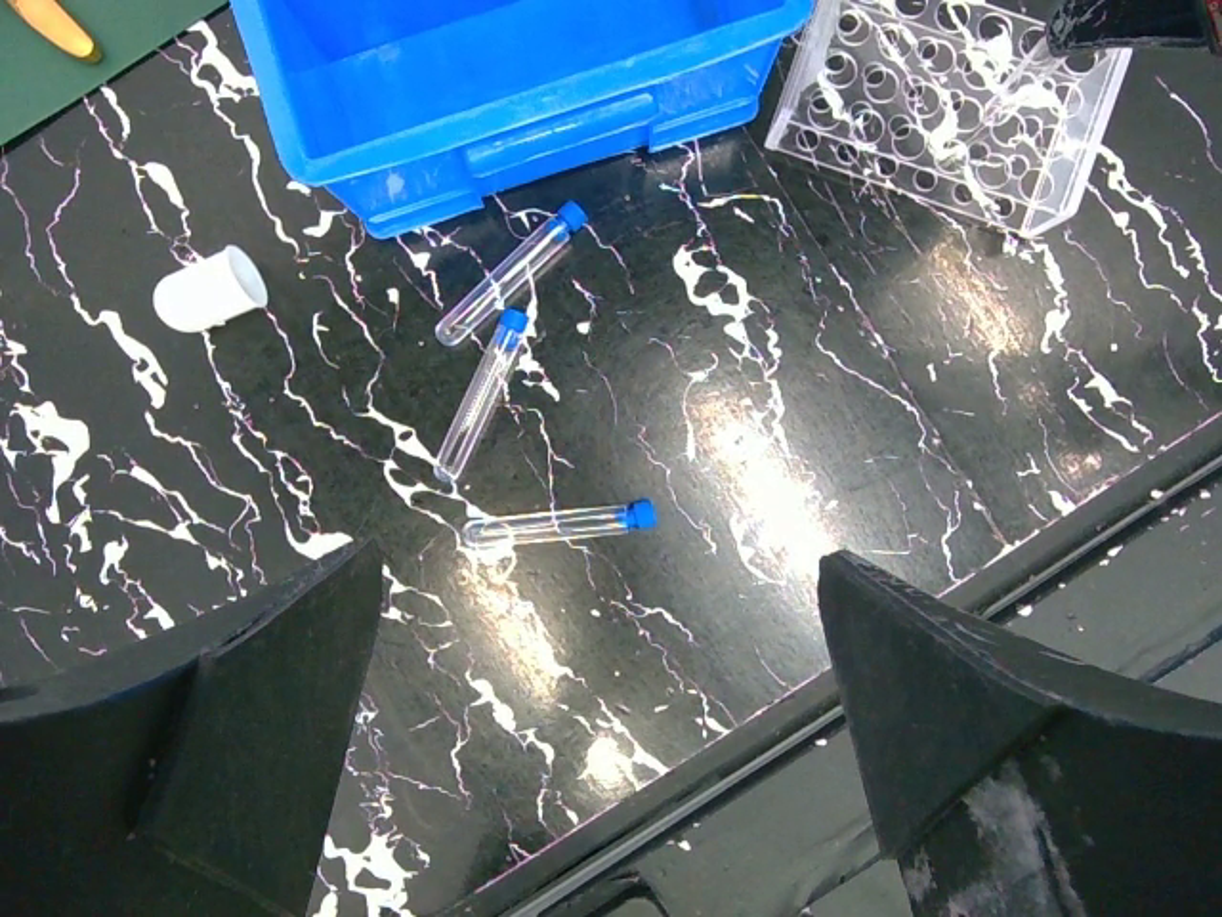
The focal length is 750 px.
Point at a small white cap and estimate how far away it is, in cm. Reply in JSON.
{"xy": [218, 287], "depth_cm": 32.2}
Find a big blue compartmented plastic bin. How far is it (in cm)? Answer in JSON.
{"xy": [413, 106], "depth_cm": 34.1}
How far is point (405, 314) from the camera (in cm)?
34.8
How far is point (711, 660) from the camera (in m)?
0.35
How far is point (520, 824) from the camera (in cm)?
35.0
